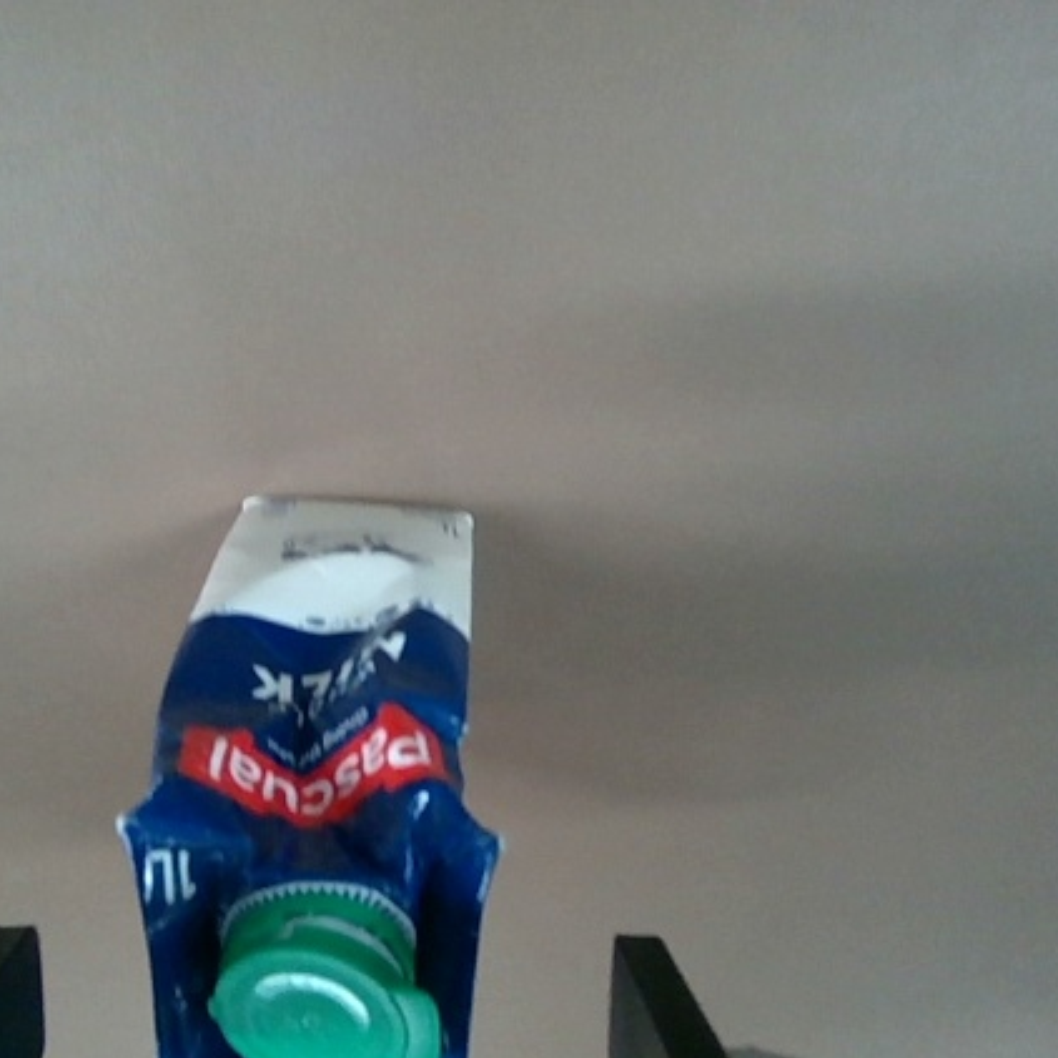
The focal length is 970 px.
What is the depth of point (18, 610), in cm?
32.7
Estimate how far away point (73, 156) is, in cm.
27.6
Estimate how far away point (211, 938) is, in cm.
14.5
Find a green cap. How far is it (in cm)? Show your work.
Pixel: (319, 1004)
Endpoints: (216, 986), (414, 986)
Size in pixels = 414 - 216 = 198 px
True size ≈ 2.8 cm
Distance = focal length * true size / size in pixels = 970 * 2.8 / 198 = 13.7 cm
